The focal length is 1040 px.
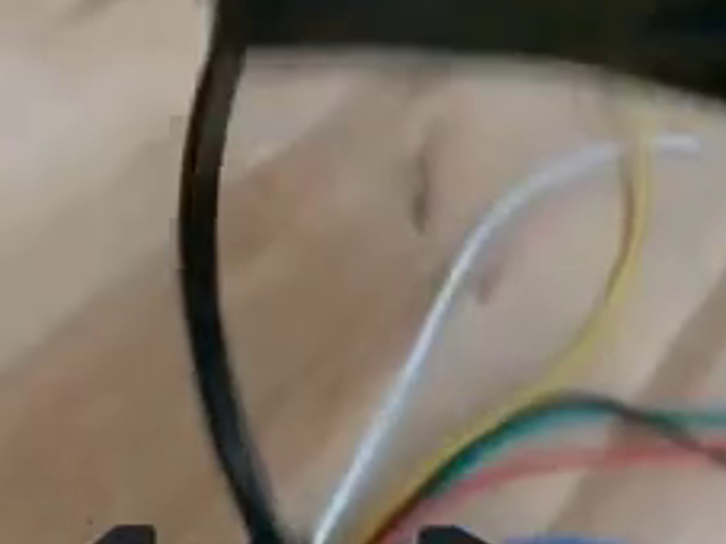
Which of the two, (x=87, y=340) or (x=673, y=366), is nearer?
(x=87, y=340)

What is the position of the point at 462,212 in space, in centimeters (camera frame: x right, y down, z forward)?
(2.3, -1.4, 26.2)

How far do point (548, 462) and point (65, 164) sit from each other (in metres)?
0.127

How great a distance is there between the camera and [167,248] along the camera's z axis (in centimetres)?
21.1

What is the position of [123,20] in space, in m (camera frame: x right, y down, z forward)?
(-0.053, -0.055, 0.228)

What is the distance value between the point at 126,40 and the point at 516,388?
118mm

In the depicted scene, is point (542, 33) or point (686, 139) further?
point (686, 139)

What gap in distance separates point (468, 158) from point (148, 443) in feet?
0.394

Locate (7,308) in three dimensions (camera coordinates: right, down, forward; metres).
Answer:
(-0.066, 0.007, 0.185)

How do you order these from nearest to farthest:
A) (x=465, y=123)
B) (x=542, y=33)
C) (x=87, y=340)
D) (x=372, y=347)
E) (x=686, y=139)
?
(x=542, y=33) → (x=87, y=340) → (x=372, y=347) → (x=465, y=123) → (x=686, y=139)

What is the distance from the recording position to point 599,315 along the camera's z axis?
27.4 centimetres

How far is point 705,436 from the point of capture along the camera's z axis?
0.909 feet

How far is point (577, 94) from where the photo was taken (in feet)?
1.005

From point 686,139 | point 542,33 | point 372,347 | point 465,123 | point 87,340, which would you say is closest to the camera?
point 542,33

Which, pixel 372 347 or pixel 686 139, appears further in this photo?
pixel 686 139

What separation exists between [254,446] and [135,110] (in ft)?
0.248

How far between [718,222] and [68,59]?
19.3cm

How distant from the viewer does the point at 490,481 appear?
23.2cm

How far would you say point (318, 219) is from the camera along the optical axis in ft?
0.772

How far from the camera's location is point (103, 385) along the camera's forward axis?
190 mm

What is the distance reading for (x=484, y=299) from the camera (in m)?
0.254

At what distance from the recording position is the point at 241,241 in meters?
0.221

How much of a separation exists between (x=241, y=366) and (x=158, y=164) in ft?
0.152
